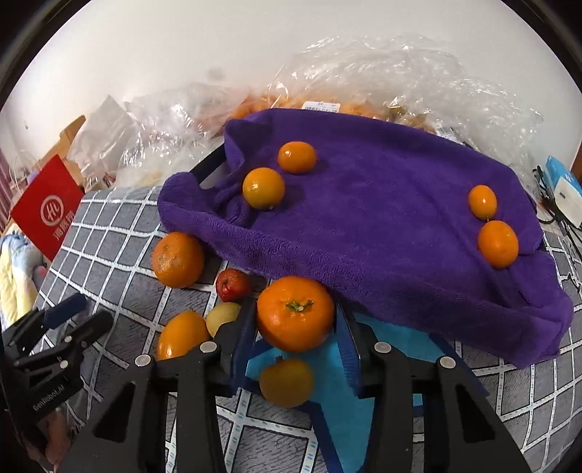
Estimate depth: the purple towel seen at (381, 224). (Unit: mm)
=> approximately 164 mm
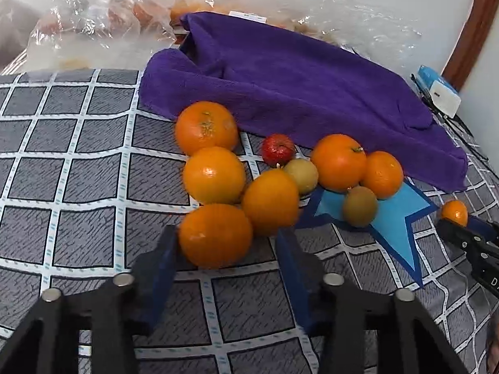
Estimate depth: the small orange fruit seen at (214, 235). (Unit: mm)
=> approximately 104 mm
